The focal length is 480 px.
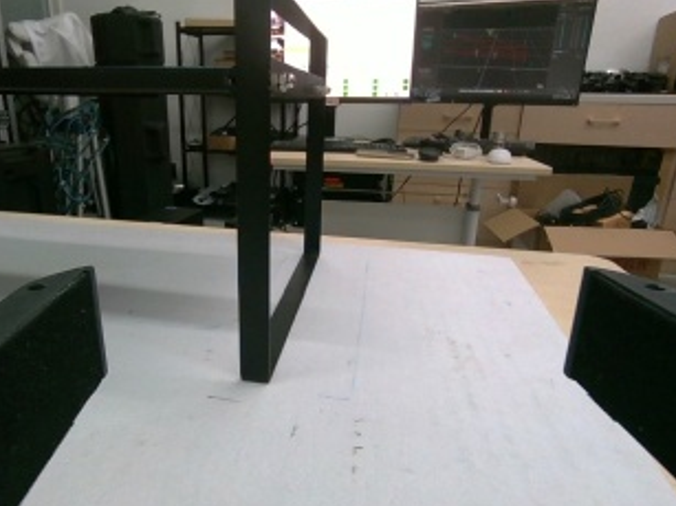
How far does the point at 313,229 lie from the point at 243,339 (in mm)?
203

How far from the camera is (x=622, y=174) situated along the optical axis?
2.386 meters

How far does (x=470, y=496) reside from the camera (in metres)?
0.177

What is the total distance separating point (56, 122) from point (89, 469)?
2442mm

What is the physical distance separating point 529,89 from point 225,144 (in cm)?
195.9

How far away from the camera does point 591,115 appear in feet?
7.467

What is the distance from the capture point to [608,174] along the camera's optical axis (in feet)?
7.835

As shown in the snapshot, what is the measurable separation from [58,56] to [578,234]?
8.610 ft

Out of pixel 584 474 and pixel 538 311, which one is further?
pixel 538 311

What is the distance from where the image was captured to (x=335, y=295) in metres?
0.343

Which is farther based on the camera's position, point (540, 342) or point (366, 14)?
point (366, 14)

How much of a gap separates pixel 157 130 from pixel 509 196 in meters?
1.776

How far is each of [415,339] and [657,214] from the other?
250.4 cm

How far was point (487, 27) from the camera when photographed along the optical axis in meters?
1.546

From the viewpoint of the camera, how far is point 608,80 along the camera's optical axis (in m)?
2.375

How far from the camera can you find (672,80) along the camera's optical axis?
2.346 metres

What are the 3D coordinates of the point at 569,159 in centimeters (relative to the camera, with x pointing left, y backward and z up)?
(-108.8, -238.6, 44.5)

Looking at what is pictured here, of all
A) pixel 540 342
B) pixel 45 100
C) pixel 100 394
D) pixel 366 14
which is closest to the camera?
pixel 100 394

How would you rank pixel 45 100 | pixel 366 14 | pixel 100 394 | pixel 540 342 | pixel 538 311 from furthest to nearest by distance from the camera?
pixel 45 100 > pixel 366 14 > pixel 538 311 > pixel 540 342 > pixel 100 394

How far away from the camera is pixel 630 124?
2253 millimetres

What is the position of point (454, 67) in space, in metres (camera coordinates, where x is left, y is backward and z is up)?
(-0.373, -1.593, 0.604)

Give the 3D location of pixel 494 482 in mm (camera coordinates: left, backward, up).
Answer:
(-58, -184, -86)

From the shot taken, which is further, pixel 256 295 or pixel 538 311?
pixel 538 311
